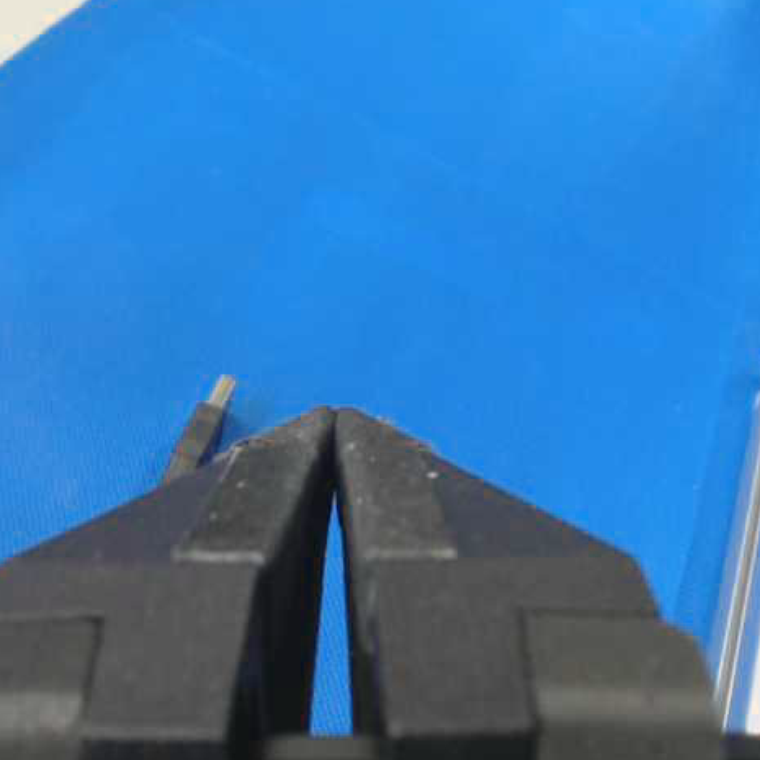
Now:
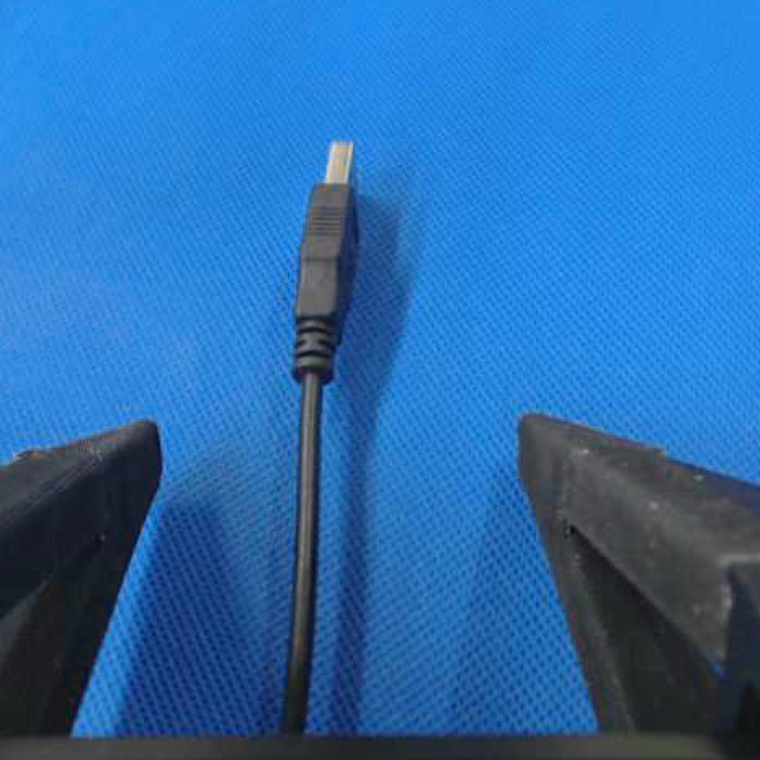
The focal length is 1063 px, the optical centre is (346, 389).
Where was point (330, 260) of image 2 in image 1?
[195, 458]
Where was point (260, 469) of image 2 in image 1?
hidden
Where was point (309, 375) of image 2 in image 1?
hidden
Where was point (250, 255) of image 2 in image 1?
[139, 432]
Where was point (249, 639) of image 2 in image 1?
hidden
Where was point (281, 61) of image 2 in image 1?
[206, 298]
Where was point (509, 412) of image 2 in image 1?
hidden
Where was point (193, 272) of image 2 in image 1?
[94, 431]
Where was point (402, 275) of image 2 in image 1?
hidden
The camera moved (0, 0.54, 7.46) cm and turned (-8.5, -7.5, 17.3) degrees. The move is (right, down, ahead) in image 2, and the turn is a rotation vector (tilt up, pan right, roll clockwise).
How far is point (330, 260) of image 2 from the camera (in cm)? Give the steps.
Same point in image 1: (195, 458)
Lens distortion: small
With the camera's turn undone = (195, 458) rotated by (8.5, 7.5, -17.3) degrees = (337, 323)
Parallax in y = 323 - 260 = 63 px
Pixels from centre = 323 - 389 = -66 px
Depth = (focal length * move down - pixels from centre * move ahead) / parallax = (1063 * 0.54 - (-66) * 7.46) / 63 = (574.02 - (-492.36)) / 63 = 1066.38 / 63 = 16.9 cm
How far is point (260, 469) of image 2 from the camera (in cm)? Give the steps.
Same point in image 1: hidden, so can't triangulate
Depth by eye ~ 17.0 cm
